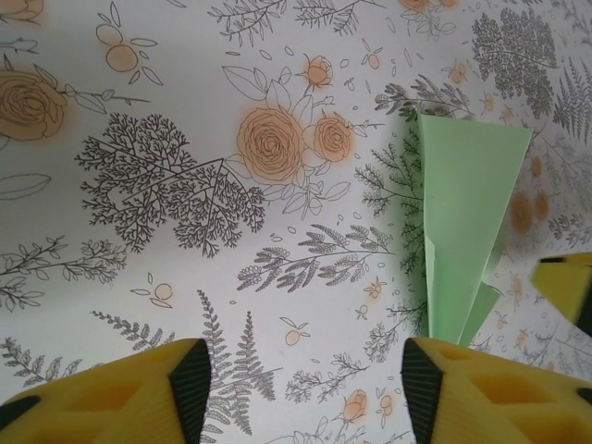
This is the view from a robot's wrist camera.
1. How far away does the surface at column 154, row 117 sit from the point where this was shot in cm? No need to be exact. Answer in a sentence.
The image puts the surface at column 154, row 117 at a depth of 16 cm.
2. Tell me how far into the scene the surface at column 363, row 289 sits, measured from the camera. Answer in cm. No need to be exact. Answer in a sentence.
The depth of the surface at column 363, row 289 is 22 cm.
3. Distance from the surface at column 162, row 288 to the surface at column 61, row 85 in cm? No need to be exact. Answer in a sentence.
Measured in 3D, the distance from the surface at column 61, row 85 to the surface at column 162, row 288 is 9 cm.
4. How far is the surface at column 162, row 288 from where the picture was taken in cm? No need to be exact. Answer in a sentence.
The camera is separated from the surface at column 162, row 288 by 16 cm.
5. Depth to the surface at column 508, row 74, please. Answer in cm. No need to be exact. Answer in a sentence.
The surface at column 508, row 74 sits 32 cm from the camera.
6. farther from camera: the surface at column 61, row 85 or the surface at column 297, row 228? Answer in a sentence.
Of the surface at column 61, row 85 and the surface at column 297, row 228, the more distant from the viewpoint is the surface at column 297, row 228.
7. Roughly how far is the surface at column 129, row 80 from the surface at column 363, row 289 in the actual scene in cm? No need to be exact. Answer in a sentence.
The real-world distance between the surface at column 129, row 80 and the surface at column 363, row 289 is approximately 17 cm.
8. Can you tell if the surface at column 129, row 80 is more than 40 cm away from the camera?
No
